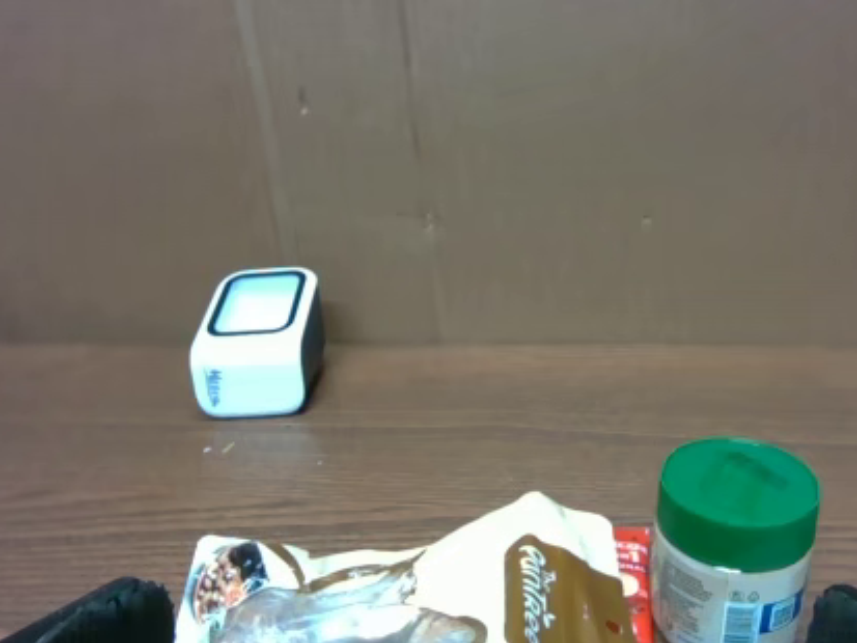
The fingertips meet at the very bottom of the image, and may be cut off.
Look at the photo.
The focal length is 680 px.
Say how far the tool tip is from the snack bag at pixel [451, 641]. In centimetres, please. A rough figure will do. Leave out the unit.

18

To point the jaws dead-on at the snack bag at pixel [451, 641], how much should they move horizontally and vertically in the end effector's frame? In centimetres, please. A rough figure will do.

2 to the left, 13 down

